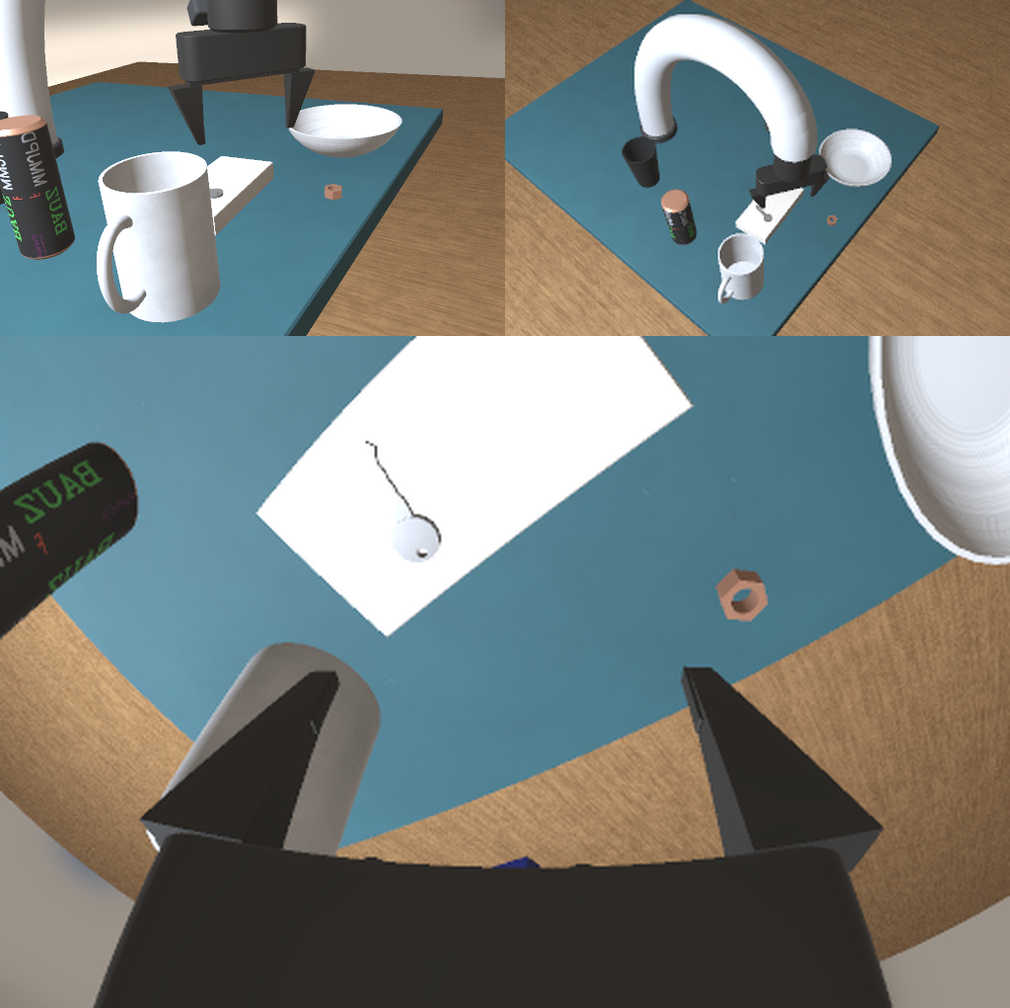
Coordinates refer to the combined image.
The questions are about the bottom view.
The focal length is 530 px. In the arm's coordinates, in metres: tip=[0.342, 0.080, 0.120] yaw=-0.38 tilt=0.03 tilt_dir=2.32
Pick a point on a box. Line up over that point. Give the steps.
Box: pixel (476, 430)
Spot straight below the gripper: (526, 539)
Gap right in the picture ≈ -0.014 m
Gap up in the picture ≈ 0.051 m
Picture right, in the arm's axes = (cos(yaw), sin(yaw)) = (cos(-0.38), sin(-0.38)) = (0.929, -0.371)
Picture up, in the arm's axes = (-sin(yaw), cos(yaw)) = (0.371, 0.929)
Move = gap right × picture right + gap up × picture up = -0.014 × (0.929, -0.371) + 0.051 × (0.371, 0.929) = (0.006, 0.053) m
Goal = tip + move = (0.342, 0.080) + (0.006, 0.053) = (0.348, 0.133) m
Distance to move = √(0.006² + 0.053²) = 0.053 m
Already lined up (within 0.02 m)? 0.053 ≥ 0.02, so no
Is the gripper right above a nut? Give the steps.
Nut: pixel (746, 604)
Spot straight below the gripper: (526, 539)
Gap right in the picture ≈ 0.096 m
Gap up in the picture ≈ -0.028 m
Picture right, in the arm's axes = (cos(yaw), sin(yaw)) = (cos(-0.38), sin(-0.38)) = (0.929, -0.371)
Picture up, in the arm's axes = (-sin(yaw), cos(yaw)) = (0.371, 0.929)
Move = gap right × picture right + gap up × picture up = 0.096 × (0.929, -0.371) + (-0.028) × (0.371, 0.929) = (0.079, -0.062) m
Goal = tip + move = (0.342, 0.080) + (0.079, -0.062) = (0.421, 0.018) m
Distance to move = √(0.079² + (-0.062)²) = 0.100 m
Lined up (within 0.02 m)? 0.100 ≥ 0.02, so no
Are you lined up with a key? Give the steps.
Key: pixel (400, 511)
Spot straight below the gripper: (526, 539)
Gap right in the picture ≈ -0.042 m
Gap up in the picture ≈ 0.024 m
Picture right, in the arm's axes = (cos(yaw), sin(yaw)) = (cos(-0.38), sin(-0.38)) = (0.929, -0.371)
Picture up, in the arm's axes = (-sin(yaw), cos(yaw)) = (0.371, 0.929)
Move = gap right × picture right + gap up × picture up = -0.042 × (0.929, -0.371) + 0.024 × (0.371, 0.929) = (-0.030, 0.038) m
Goal = tip + move = (0.342, 0.080) + (-0.030, 0.038) = (0.312, 0.118) m
Distance to move = √((-0.030)² + 0.038²) = 0.048 m
Lined up (within 0.02 m)? 0.048 ≥ 0.02, so no
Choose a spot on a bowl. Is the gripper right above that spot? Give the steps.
Bowl: pixel (1001, 360)
Spot straight below the gripper: (526, 539)
Gap right in the picture ≈ 0.209 m
Gap up in the picture ≈ 0.097 m
Picture right, in the arm's axes = (cos(yaw), sin(yaw)) = (cos(-0.38), sin(-0.38)) = (0.929, -0.371)
Picture up, in the arm's axes = (-sin(yaw), cos(yaw)) = (0.371, 0.929)
Move = gap right × picture right + gap up × picture up = 0.209 × (0.929, -0.371) + 0.097 × (0.371, 0.929) = (0.230, 0.013) m
Goal = tip + move = (0.342, 0.080) + (0.230, 0.013) = (0.572, 0.093) m
Distance to move = √(0.230² + 0.013²) = 0.230 m
Lined up (within 0.02 m)? 0.230 ≥ 0.02, so no
